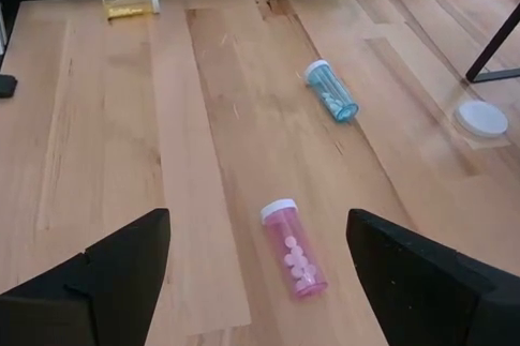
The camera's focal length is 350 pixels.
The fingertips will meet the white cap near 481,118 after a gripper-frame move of 9.1 inches to the right, 0.9 inches down and 9.0 inches forward.
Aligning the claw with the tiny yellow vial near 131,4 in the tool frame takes 5.2 inches to the left and 3.4 inches up.
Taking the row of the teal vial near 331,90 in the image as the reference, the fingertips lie below it.
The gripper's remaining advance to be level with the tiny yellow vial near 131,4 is 14.3 inches.
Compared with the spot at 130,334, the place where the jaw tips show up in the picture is higher.
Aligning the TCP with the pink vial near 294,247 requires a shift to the right.
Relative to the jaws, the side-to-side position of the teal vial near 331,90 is 3.4 inches to the right.
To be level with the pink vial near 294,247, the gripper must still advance 4.3 inches.
